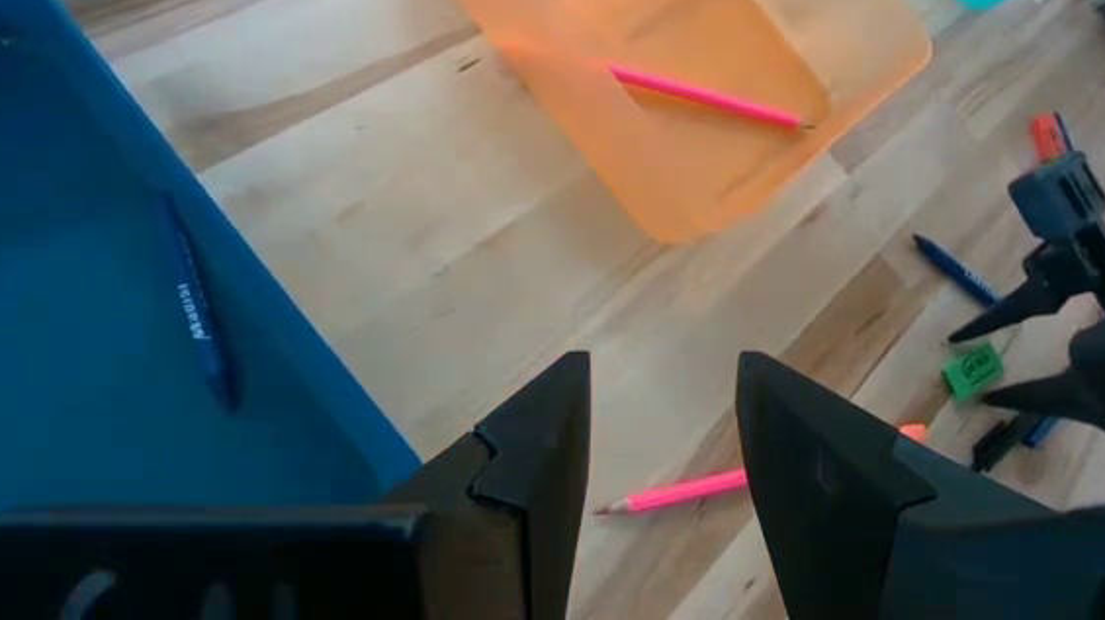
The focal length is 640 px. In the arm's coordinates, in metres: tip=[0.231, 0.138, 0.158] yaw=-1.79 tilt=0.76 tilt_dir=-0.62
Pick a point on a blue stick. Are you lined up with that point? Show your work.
Blue stick: pixel (192, 315)
Where the gripper would land if lowered vertically: (496, 450)
Gap right in the picture ~ -0.120 m
Gap up in the picture ~ 0.046 m
Picture right, in the arm's axes = (cos(yaw), sin(yaw)) = (cos(-1.79), sin(-1.79)) = (-0.217, -0.976)
Picture up, in the arm's axes = (-sin(yaw), cos(yaw)) = (0.976, -0.217)
Move = gap right * picture right + gap up * picture up = -0.120 * (-0.217, -0.976) + 0.046 * (0.976, -0.217) = (0.071, 0.107) m
Goal = tip + move = (0.231, 0.138) + (0.071, 0.107) = (0.302, 0.245) m
Length of the move = sqrt(0.071**2 + 0.107**2) = 0.128 m
Lined up (within 0.02 m)? 0.128 >= 0.02, so no
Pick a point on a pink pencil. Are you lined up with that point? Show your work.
Pink pencil: pixel (708, 96)
Where the gripper would land if lowered vertically: (496, 450)
Gap right in the picture ~ 0.105 m
Gap up in the picture ~ 0.191 m
Picture right, in the arm's axes = (cos(yaw), sin(yaw)) = (cos(-1.79), sin(-1.79)) = (-0.217, -0.976)
Picture up, in the arm's axes = (-sin(yaw), cos(yaw)) = (0.976, -0.217)
Move = gap right * picture right + gap up * picture up = 0.105 * (-0.217, -0.976) + 0.191 * (0.976, -0.217) = (0.164, -0.144) m
Goal = tip + move = (0.231, 0.138) + (0.164, -0.144) = (0.395, -0.006) m
Length of the move = sqrt(0.164**2 + (-0.144)**2) = 0.218 m
Lined up (within 0.02 m)? 0.218 >= 0.02, so no
